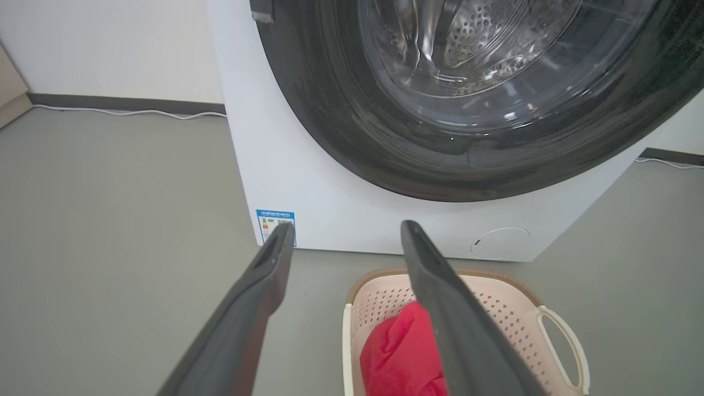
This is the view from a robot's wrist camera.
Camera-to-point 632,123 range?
approx. 32.3 cm
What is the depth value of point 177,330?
approx. 47.7 cm
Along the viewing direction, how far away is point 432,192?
approx. 43.4 cm
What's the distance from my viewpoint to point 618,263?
approx. 67.3 cm
